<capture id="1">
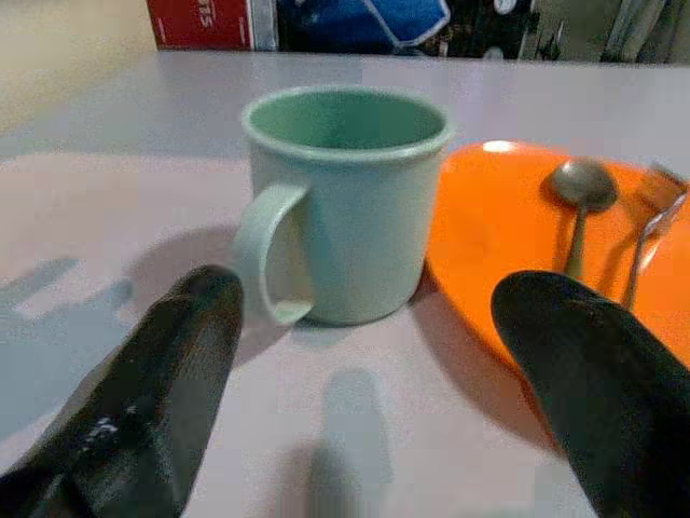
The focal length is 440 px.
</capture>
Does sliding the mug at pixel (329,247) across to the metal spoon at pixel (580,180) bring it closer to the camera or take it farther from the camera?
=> farther
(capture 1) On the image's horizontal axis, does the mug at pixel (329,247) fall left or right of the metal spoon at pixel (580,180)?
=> left
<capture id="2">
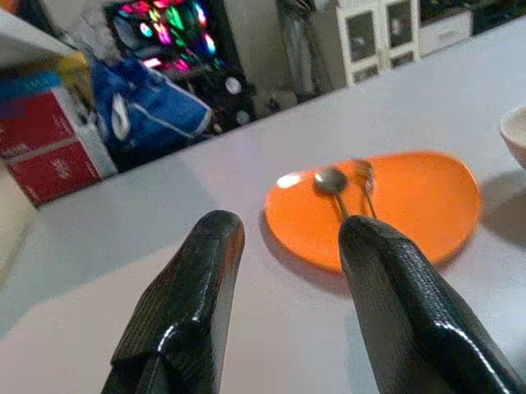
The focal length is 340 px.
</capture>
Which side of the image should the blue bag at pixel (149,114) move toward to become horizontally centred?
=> right
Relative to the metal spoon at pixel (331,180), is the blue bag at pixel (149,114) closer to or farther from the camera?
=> farther
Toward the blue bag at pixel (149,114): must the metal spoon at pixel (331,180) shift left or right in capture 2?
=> left
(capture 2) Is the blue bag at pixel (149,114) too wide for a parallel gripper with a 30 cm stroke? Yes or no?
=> no
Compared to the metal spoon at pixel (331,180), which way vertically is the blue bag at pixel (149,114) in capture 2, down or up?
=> up
